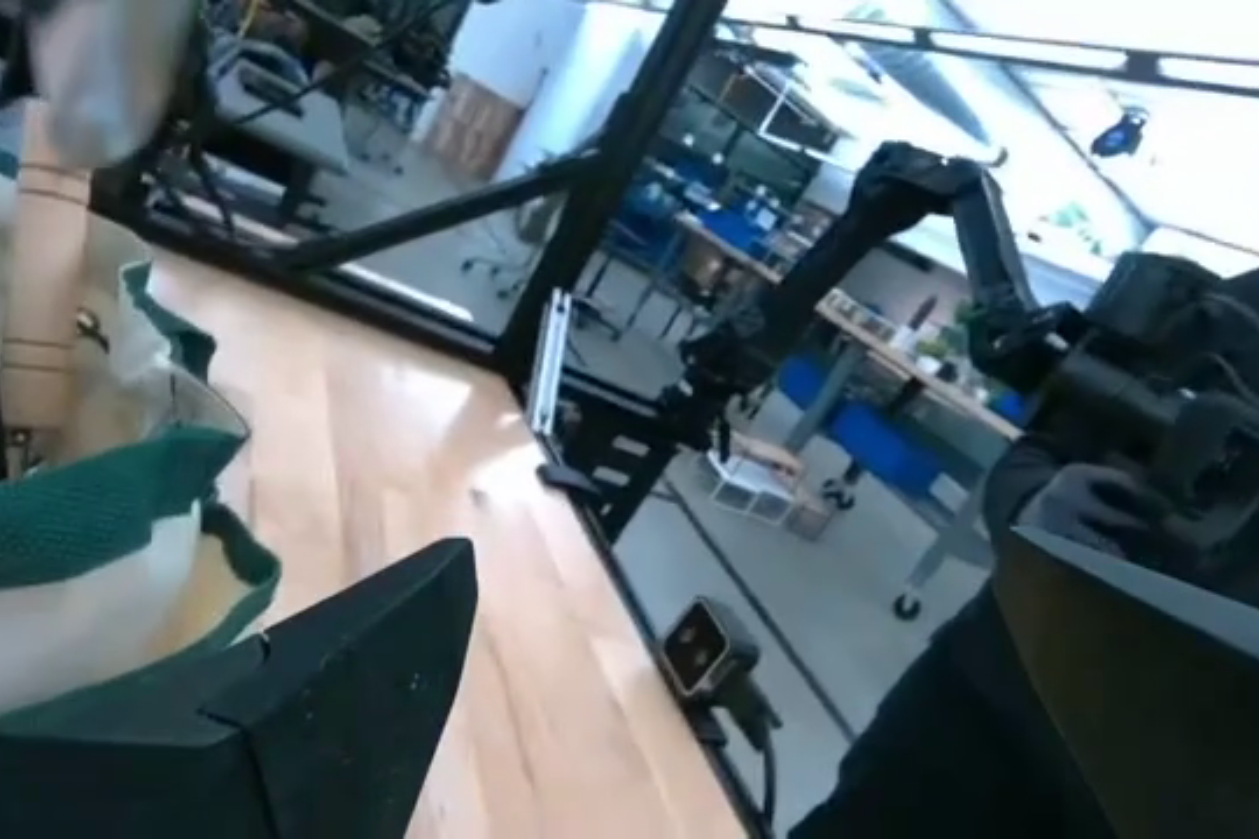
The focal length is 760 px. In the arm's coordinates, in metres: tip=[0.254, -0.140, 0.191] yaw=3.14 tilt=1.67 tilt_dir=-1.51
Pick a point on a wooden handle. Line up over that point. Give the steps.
Wooden handle: at (52, 222)
Where the gripper would land: below the picture
Gap right in the picture ~ -0.181 m
Gap up in the picture ~ 0.113 m
Picture right, in the arm's axes = (cos(yaw), sin(yaw)) = (cos(3.14), sin(3.14)) = (-1.000, 0.002)
Picture up, in the arm's axes = (-sin(yaw), cos(yaw)) = (-0.002, -1.000)
Move = gap right * picture right + gap up * picture up = -0.181 * (-1.000, 0.002) + 0.113 * (-0.002, -1.000) = (0.181, -0.113) m
New position = tip + move = (0.254, -0.140) + (0.181, -0.113) = (0.435, -0.253) m
Distance to move = sqrt(0.181**2 + (-0.113)**2) = 0.213 m
Lined up already (within 0.02 m)? 0.213 >= 0.02, so no
